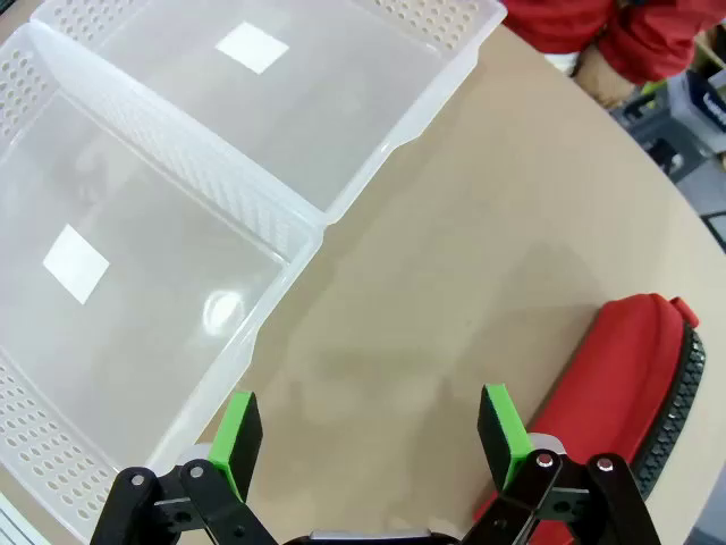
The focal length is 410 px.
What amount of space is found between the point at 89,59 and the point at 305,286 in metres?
0.21

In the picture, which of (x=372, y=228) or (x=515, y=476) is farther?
(x=372, y=228)

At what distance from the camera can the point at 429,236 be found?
0.28 m

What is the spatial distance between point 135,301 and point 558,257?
0.30 metres

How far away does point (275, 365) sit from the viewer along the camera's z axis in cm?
25.0

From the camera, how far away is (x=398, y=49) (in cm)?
29.7

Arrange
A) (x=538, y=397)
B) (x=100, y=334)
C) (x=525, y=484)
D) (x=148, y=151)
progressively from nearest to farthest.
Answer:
(x=525, y=484)
(x=100, y=334)
(x=148, y=151)
(x=538, y=397)

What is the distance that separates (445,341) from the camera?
0.27 meters

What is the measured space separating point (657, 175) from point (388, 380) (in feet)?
1.09

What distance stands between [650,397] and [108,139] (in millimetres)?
403

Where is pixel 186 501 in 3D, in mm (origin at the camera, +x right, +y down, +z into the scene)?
(-45, 57, 87)

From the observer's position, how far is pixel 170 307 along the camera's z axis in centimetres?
24.3

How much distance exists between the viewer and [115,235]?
242 mm

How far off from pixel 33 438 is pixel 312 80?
0.31 m

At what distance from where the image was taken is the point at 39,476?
15.7 centimetres

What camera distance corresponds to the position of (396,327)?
0.27m

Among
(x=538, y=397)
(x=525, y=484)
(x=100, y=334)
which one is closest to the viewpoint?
(x=525, y=484)

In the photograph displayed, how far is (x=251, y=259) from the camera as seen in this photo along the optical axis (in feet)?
0.84

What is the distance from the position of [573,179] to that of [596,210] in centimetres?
3.3

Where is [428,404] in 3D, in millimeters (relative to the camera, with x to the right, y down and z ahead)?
(42, 84, 261)

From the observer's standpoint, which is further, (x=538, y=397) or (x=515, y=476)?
(x=538, y=397)

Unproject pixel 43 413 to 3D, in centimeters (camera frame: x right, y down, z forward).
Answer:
(-21.7, 9.2, 20.5)

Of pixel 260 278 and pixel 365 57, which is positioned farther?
pixel 365 57
